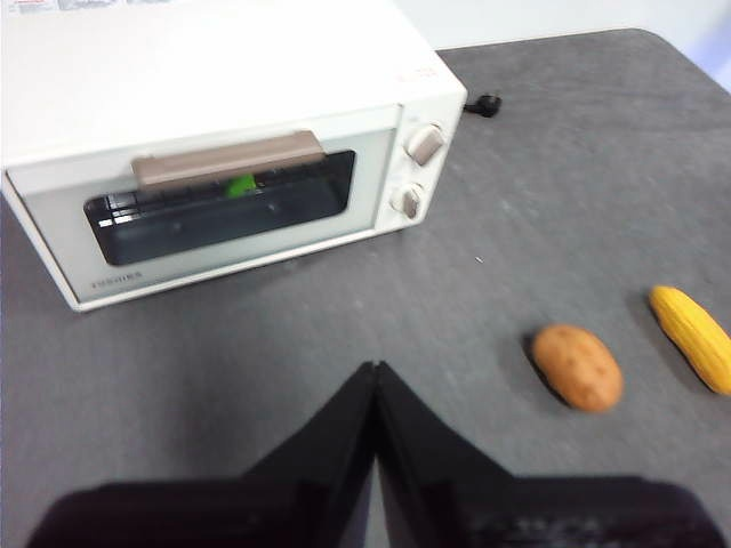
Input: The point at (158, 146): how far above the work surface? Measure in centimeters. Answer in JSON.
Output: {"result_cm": 19.9}
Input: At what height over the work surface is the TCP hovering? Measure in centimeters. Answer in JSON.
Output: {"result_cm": 34.6}
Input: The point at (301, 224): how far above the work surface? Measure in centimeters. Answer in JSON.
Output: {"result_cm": 6.8}
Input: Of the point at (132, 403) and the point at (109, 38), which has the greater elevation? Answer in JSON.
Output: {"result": "point at (109, 38)"}
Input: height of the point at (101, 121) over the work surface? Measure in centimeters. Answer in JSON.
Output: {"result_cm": 20.6}
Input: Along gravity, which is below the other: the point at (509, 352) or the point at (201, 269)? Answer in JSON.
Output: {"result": "point at (509, 352)"}
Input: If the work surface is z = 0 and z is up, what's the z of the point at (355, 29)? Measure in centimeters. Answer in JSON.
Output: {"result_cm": 20.6}
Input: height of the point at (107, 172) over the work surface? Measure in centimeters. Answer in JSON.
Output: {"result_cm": 18.3}
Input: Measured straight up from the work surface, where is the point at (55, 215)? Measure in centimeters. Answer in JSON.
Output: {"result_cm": 15.4}
